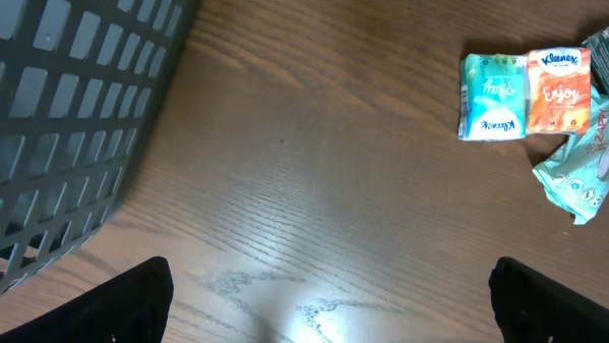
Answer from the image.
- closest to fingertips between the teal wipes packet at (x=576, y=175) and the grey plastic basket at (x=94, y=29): the grey plastic basket
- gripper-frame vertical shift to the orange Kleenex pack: up by 0.023 metres
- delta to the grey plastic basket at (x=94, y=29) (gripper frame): left by 0.131 metres; up by 0.058 metres; forward by 0.126 metres
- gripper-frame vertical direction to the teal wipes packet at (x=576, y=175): down
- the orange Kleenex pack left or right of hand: right
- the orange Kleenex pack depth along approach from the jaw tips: 0.218 metres
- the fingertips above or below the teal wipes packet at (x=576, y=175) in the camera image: below
